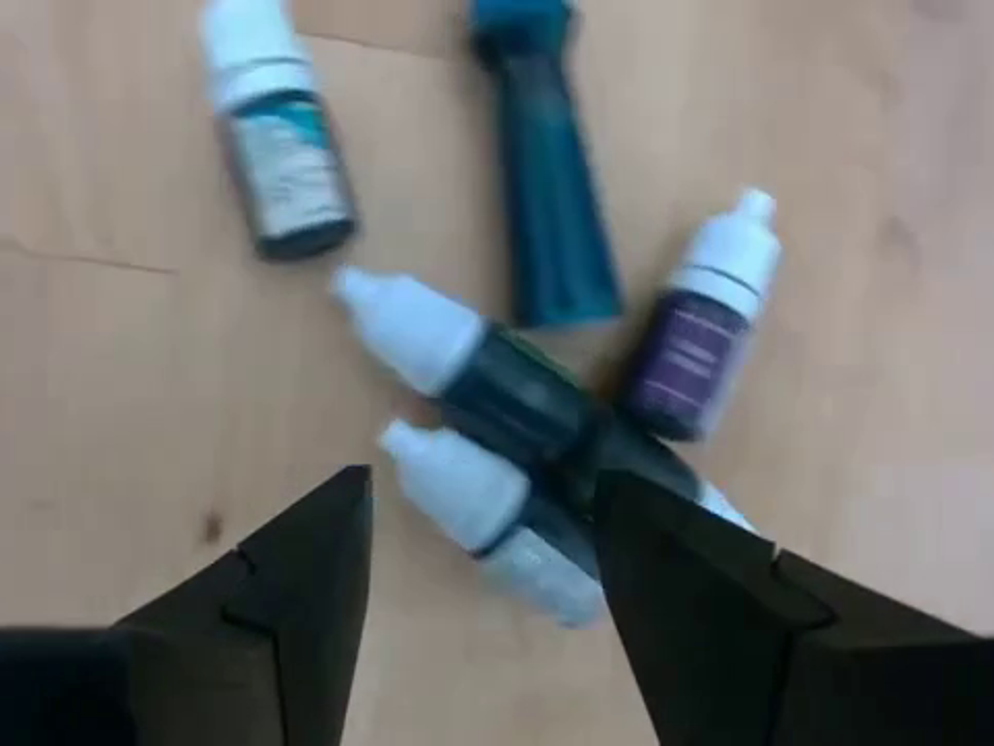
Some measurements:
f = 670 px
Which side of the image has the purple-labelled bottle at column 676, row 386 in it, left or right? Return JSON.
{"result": "right"}

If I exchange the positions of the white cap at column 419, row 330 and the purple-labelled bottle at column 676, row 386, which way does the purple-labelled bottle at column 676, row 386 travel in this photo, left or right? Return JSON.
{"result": "left"}

